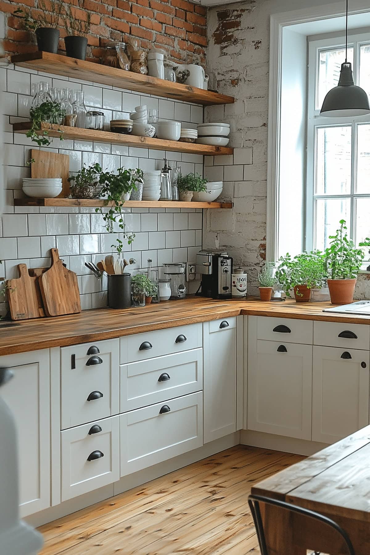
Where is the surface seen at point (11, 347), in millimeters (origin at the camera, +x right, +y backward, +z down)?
(-742, -2898, 297)

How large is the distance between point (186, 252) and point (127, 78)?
144 centimetres

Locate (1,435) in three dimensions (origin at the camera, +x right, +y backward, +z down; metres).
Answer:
(-0.32, -1.18, 0.27)

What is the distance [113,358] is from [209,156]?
88.5 inches

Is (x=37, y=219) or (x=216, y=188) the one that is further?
(x=216, y=188)

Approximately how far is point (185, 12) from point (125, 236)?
1769 mm

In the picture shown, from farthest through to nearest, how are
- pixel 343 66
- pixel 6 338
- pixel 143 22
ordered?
pixel 143 22 > pixel 343 66 > pixel 6 338

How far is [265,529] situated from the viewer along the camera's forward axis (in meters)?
1.73

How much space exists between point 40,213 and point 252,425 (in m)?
1.88

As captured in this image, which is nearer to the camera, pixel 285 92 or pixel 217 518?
pixel 217 518

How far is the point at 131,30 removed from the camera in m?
4.43

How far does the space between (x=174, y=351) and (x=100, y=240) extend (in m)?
0.90

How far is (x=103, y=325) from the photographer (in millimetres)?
3523

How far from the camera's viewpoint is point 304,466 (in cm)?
187

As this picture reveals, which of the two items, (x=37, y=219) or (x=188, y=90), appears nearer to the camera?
(x=37, y=219)

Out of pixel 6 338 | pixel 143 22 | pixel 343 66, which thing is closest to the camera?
pixel 6 338

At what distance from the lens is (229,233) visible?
5.11 meters

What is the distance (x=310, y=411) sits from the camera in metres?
4.07

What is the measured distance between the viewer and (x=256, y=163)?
4934mm

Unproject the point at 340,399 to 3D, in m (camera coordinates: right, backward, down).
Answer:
(0.91, -3.95, 0.71)

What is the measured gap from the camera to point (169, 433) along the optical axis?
3.83 metres

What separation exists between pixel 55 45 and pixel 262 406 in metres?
2.46

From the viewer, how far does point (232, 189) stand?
16.6 ft
